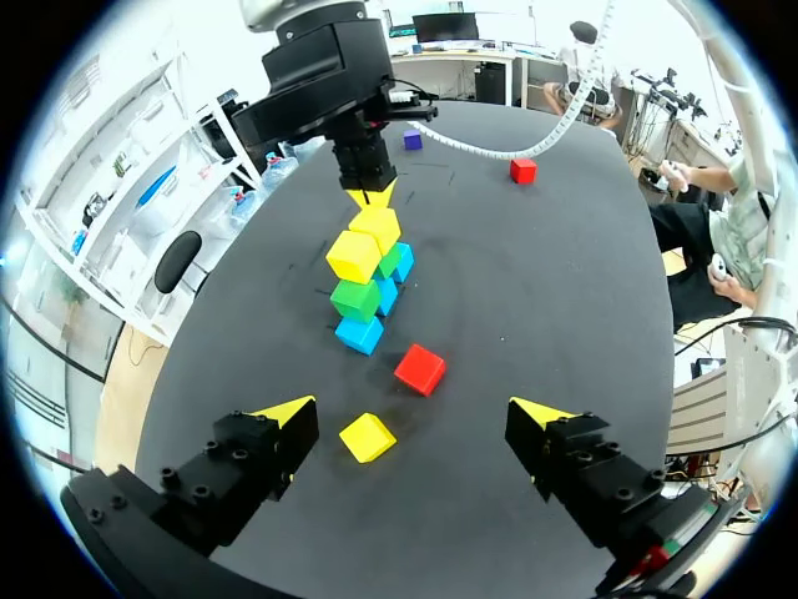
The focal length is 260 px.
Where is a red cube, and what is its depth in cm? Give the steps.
Location: (422, 368)
Opposite edges: (410, 385), (431, 353)
Size in the image = √((431 − 410)² + (385 − 353)²) = 38 px
True size ≈ 3.1 cm
Distance = focal length × true size ÷ size in the image = 260 × 3.1 ÷ 38 = 21.2 cm
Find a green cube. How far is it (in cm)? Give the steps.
Location: (355, 300)
Opposite edges: (330, 300), (378, 302)
Size in the image = √((378 − 330)² + (302 − 300)²) = 48 px
True size ≈ 4.1 cm
Distance = focal length × true size ÷ size in the image = 260 × 4.1 ÷ 48 = 22.2 cm
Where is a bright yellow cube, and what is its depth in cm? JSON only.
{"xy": [375, 221], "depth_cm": 20.9}
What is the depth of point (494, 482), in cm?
17.4
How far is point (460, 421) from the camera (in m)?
0.206
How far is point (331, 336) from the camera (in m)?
0.266
